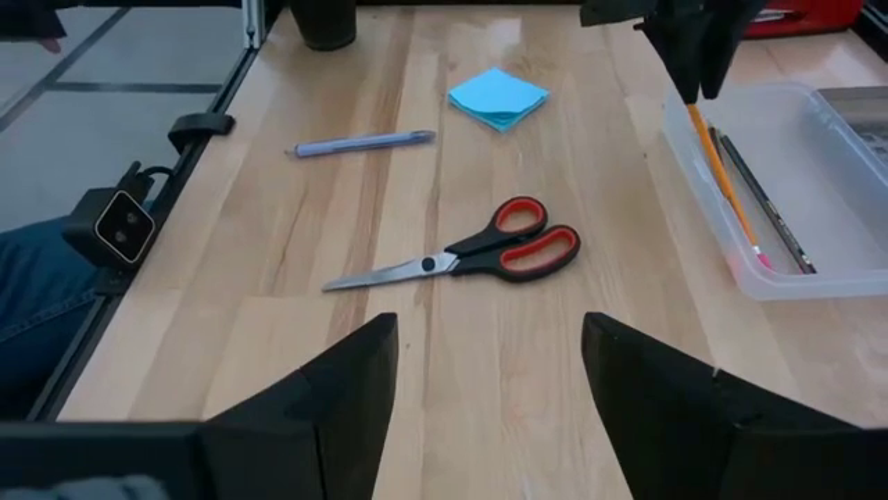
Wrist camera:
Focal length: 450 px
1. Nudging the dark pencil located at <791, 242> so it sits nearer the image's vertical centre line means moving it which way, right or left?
Left.
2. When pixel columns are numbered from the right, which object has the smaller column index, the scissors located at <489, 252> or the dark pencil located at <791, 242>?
The dark pencil.
